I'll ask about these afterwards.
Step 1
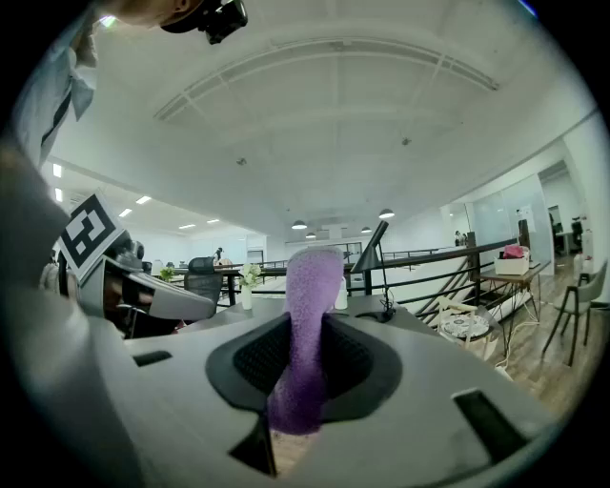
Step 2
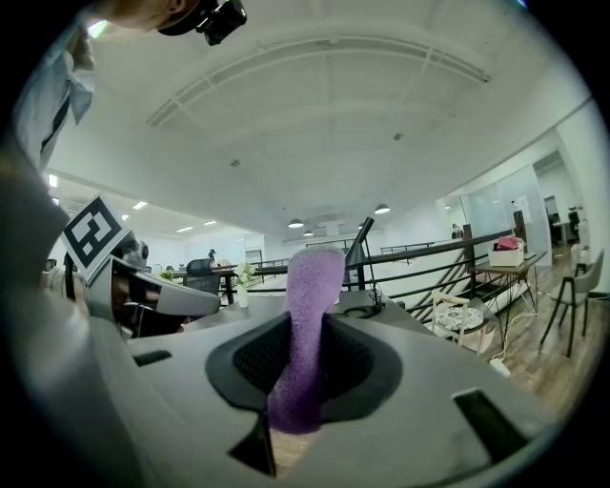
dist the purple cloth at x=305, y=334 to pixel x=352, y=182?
4.68 metres
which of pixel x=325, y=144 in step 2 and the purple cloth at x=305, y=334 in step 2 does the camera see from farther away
pixel x=325, y=144 in step 2
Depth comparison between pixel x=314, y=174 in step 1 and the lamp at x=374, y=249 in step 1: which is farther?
pixel x=314, y=174 in step 1
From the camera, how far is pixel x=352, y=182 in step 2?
4.15 metres
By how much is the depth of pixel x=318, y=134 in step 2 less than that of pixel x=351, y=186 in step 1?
1.61 metres
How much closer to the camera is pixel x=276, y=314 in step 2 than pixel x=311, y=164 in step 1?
2.43 metres
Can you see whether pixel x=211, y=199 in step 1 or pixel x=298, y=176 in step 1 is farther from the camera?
pixel x=298, y=176 in step 1
